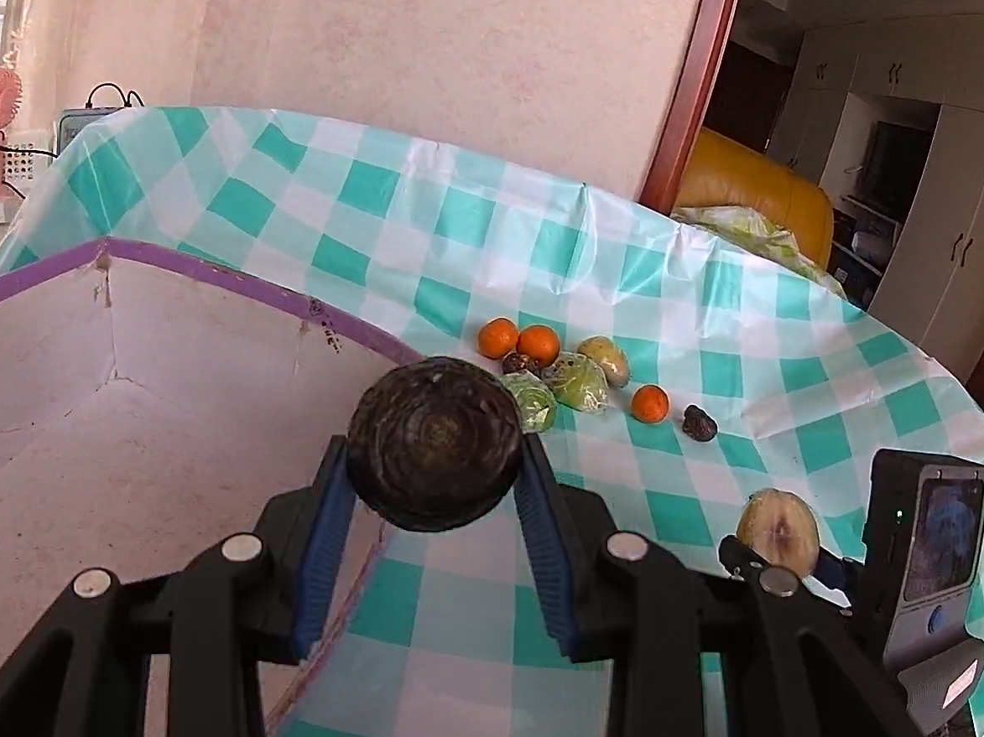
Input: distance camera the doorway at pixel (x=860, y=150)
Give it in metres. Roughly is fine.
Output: ~2.42 m
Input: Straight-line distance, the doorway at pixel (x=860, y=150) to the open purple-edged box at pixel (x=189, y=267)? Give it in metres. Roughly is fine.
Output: ~3.79 m
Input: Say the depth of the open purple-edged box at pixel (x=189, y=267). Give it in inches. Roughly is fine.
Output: ~12 in
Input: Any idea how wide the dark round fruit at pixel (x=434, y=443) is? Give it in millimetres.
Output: ~37 mm
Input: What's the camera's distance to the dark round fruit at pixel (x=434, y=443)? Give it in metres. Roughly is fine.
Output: ~0.11 m
